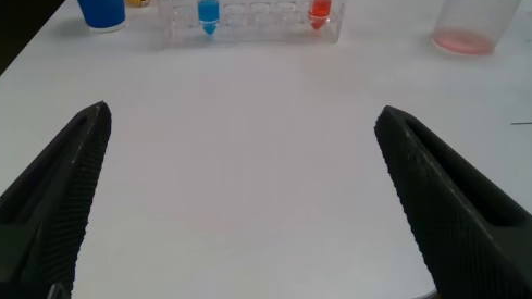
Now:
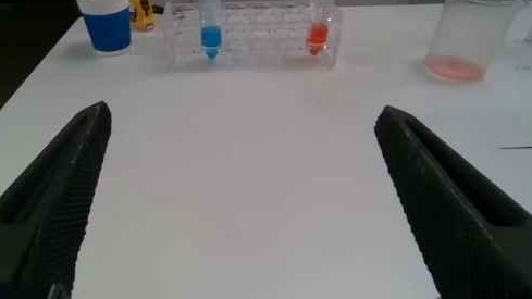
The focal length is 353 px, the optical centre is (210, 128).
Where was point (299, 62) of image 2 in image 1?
[301, 36]
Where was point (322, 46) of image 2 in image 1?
[325, 19]
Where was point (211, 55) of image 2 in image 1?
[209, 31]
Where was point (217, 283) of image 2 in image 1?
[216, 267]
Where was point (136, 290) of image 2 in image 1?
[133, 276]
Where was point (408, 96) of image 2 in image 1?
[414, 71]
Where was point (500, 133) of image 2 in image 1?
[511, 109]
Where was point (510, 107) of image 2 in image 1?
[521, 81]
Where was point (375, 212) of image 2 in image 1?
[381, 192]
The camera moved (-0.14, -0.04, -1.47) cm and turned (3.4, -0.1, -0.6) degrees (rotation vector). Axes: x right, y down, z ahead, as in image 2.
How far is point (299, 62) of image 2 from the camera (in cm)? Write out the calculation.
Match in image 1: (301, 36)
Lens distortion: small
Corrected for the turn = (301, 36) rotated by (-3.4, 0.1, 0.6) degrees = (301, 59)
Parallax in y = 59 - 62 = -3 px, too small to triangulate
Depth by eye ≈ 49.6 cm
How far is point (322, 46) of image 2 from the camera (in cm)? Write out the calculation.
Match in image 1: (325, 19)
Lens distortion: small
Corrected for the turn = (325, 19) rotated by (-3.4, 0.1, 0.6) degrees = (325, 43)
Parallax in x = 325 - 322 = 3 px, too small to triangulate
Depth by eye ≈ 47.7 cm
